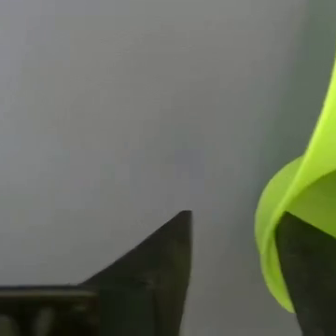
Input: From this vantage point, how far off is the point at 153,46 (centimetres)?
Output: Depth: 11.1 centimetres.
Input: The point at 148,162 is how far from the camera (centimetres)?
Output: That's 12.4 centimetres.
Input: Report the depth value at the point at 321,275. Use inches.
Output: About 2.6 inches.
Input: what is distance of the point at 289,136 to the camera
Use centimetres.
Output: The camera is 12.2 centimetres from the point at 289,136.
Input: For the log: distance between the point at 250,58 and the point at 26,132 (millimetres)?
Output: Looks like 89 millimetres.
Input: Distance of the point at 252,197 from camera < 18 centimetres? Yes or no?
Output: Yes.
